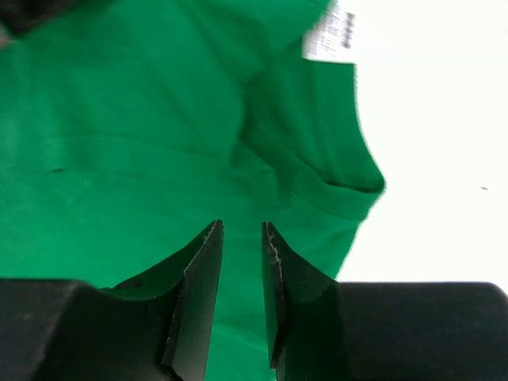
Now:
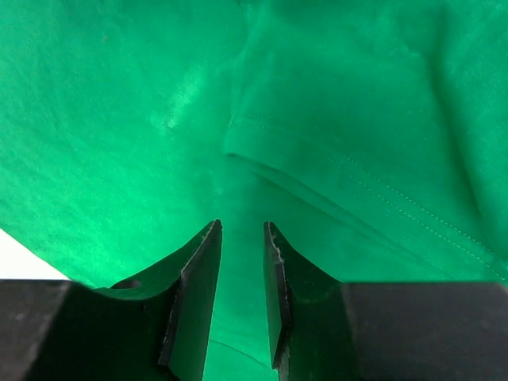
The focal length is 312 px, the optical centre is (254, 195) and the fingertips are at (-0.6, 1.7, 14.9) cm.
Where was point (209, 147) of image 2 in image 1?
[38, 169]
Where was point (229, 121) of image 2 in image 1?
[41, 143]
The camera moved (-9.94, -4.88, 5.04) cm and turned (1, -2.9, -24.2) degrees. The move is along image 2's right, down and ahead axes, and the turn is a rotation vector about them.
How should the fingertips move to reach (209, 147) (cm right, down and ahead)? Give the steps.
In image 1: (38, 169)
Lens distortion: small
With the camera's turn undone = (38, 169) rotated by (-1, 2.9, 24.2) degrees = (88, 95)
Shift in x = 88 - 209 = -121 px
Pixels from centre = 88 - 254 = -166 px
Depth = (focal length × move right - pixels from centre × move ahead) / shift = (312 × (-9.94) - (-166) × 5.04) / (-121) = (-3101.28 - (-836.64)) / (-121) = -2264.64 / (-121) = 18.7 cm
Right of the camera = (x - centre x) × depth / focal length = (209 - 254) × 18.7 / 312 = -2.7 cm
Down from the camera = (y - centre y) × depth / focal length = (147 - 195) × 18.7 / 312 = -2.9 cm
From the fingertips = (right, down, depth) - fingertips = (-2.7, -2.9, 18.7) - (-0.6, 1.7, 14.9) = (-2.1, -4.6, 3.8) cm
Between the fingers? no
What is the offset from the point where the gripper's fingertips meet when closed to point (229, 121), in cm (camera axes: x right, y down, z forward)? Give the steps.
In image 1: (41, 143)
Lens distortion: small
With the camera's turn undone = (41, 143) rotated by (-1, 2.9, 24.2) degrees = (101, 73)
Shift in x = 101 - 229 = -128 px
Pixels from centre = 101 - 254 = -153 px
Depth = (focal length × move right - pixels from centre × move ahead) / shift = (312 × (-9.94) - (-153) × 5.04) / (-128) = (-3101.28 - (-771.12)) / (-128) = -2330.16 / (-128) = 18.2 cm
Right of the camera = (x - centre x) × depth / focal length = (229 - 254) × 18.2 / 312 = -1.5 cm
Down from the camera = (y - centre y) × depth / focal length = (121 - 195) × 18.2 / 312 = -4.3 cm
From the fingertips = (right, down, depth) - fingertips = (-1.5, -4.3, 18.2) - (-0.6, 1.7, 14.9) = (-0.9, -6.0, 3.3) cm
Between the fingers? no
